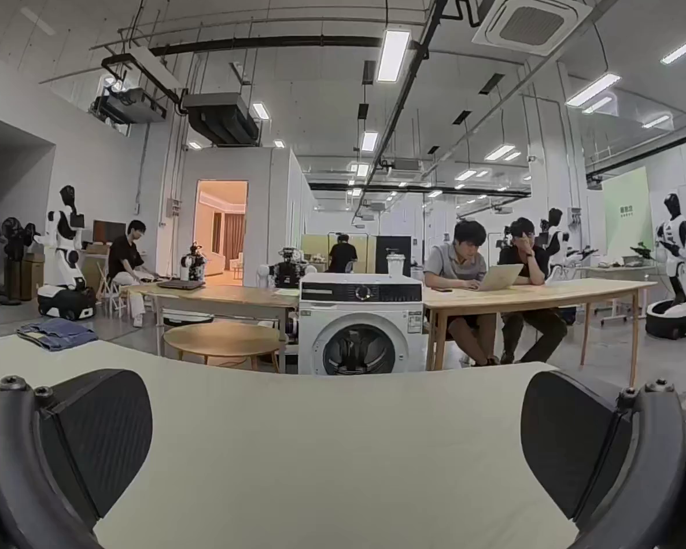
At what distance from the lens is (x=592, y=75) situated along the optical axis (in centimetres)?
542.9

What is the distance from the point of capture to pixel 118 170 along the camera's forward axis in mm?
5068

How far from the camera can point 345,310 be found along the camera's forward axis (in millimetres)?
1545

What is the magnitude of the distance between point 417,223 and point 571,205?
14.609ft

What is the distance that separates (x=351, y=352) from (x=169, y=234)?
18.819ft

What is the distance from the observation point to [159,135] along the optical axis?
18.004 ft

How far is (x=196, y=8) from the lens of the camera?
13.840 feet

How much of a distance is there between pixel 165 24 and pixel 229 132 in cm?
271.2

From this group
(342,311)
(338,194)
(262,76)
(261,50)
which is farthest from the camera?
(338,194)

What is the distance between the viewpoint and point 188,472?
0.49 m

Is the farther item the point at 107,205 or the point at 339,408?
the point at 107,205

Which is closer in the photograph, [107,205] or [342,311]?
[342,311]

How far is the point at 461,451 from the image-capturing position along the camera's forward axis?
61.2 cm

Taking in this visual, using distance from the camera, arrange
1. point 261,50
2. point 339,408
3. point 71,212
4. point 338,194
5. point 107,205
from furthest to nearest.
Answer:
point 338,194, point 261,50, point 107,205, point 71,212, point 339,408

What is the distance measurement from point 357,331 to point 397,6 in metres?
5.71

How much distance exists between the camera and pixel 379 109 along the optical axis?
860.2 cm

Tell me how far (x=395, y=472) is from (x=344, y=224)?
8.84 m

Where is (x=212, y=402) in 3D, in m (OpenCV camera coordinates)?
(-0.339, 0.354, 0.804)

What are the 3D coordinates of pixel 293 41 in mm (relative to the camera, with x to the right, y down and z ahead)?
(-654, -3029, 3543)

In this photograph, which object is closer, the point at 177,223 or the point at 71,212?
the point at 71,212

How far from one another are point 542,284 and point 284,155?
5.66 meters

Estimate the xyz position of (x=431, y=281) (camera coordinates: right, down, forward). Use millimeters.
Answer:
(625, 61, 2297)

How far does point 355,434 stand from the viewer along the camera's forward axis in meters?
0.71
